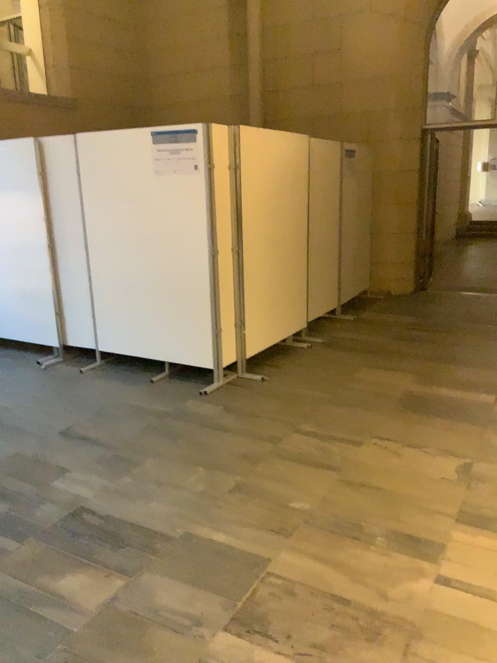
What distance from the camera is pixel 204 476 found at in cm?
294

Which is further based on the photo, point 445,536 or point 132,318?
point 132,318

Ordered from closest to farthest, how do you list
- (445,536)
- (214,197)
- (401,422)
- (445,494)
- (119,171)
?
(445,536), (445,494), (401,422), (214,197), (119,171)

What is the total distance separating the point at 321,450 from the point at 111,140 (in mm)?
2809

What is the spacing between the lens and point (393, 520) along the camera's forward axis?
8.21ft

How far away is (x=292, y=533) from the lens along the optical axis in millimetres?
2424

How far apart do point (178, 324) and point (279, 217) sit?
131 centimetres

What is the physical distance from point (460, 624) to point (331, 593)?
45 centimetres

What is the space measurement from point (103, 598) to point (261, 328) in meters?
2.88

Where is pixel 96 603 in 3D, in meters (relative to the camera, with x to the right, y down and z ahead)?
(-0.57, 1.04, 2.05)

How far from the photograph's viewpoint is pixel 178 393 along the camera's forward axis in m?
4.11

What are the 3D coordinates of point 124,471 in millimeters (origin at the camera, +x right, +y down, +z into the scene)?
(-676, 807, 3014)

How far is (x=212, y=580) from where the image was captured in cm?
215

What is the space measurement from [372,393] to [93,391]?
2107mm

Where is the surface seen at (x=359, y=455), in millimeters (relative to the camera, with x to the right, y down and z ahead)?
(636, 744, 3109)

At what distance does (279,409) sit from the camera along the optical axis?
3.80 metres

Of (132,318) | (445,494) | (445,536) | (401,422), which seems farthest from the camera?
(132,318)

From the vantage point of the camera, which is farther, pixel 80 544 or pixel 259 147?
pixel 259 147

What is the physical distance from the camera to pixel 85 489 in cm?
284

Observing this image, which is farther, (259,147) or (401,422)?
(259,147)

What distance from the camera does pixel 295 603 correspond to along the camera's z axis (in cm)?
202

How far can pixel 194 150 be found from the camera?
154 inches

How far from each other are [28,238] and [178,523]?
3.34 m
